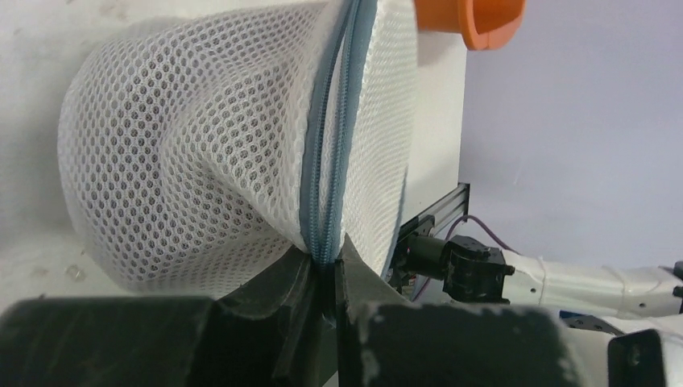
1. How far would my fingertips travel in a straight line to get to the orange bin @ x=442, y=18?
316 mm, roughly.
